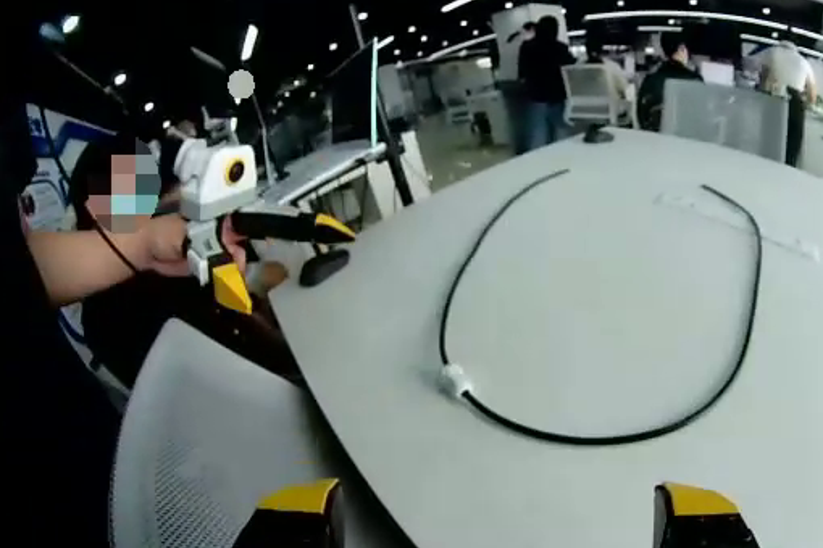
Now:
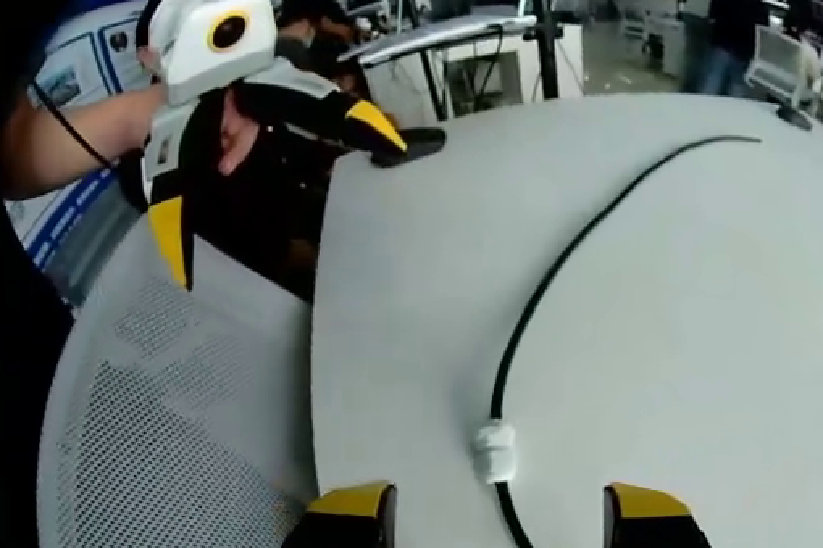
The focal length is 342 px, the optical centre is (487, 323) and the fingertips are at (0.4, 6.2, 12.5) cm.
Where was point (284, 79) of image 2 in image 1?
[266, 208]
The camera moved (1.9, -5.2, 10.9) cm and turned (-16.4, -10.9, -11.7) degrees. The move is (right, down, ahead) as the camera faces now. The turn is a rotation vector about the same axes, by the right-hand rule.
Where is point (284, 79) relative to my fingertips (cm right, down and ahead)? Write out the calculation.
Same point in image 1: (266, 208)
Lens distortion: too large to triangulate
Depth ≈ 15.4 cm
Right of the camera ≈ -13.6 cm
Down from the camera ≈ -16.4 cm
Offset = (right, down, depth) − fingertips = (-13.6, -16.4, 15.4) − (0.4, 6.2, 12.5) = (-14.0, -22.6, 2.9) cm
Between the fingers? no
